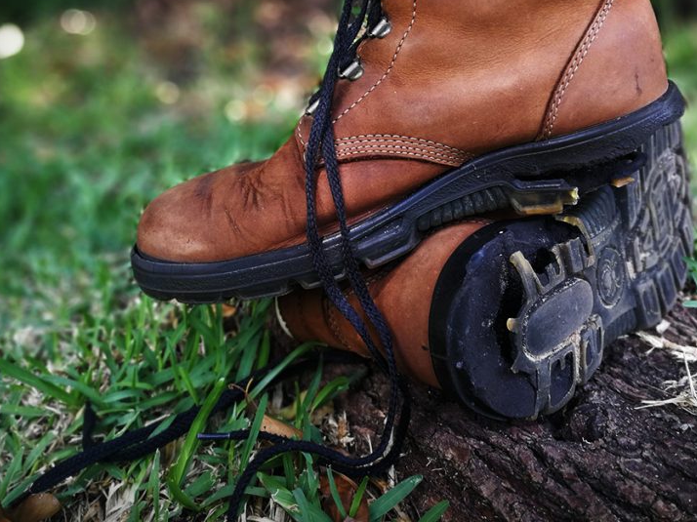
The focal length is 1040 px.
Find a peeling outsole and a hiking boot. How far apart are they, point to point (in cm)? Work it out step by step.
Peeling outsole: at (427, 211), depth ~ 53.7 cm
Hiking boot: at (439, 92), depth ~ 53.5 cm
Offset in the image plane ~ 6.1 cm
Depth offset = 53.7 - 53.5 = 0.2 cm
Total distance = sqrt(offset in the image plane**2 + depth offset**2) = sqrt(6.1**2 + 0.2**2) = 6.1 cm
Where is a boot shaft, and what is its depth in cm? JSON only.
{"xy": [502, 20], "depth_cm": 53.3}
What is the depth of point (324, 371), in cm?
58.0
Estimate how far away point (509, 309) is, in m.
0.498
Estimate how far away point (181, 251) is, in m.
0.537
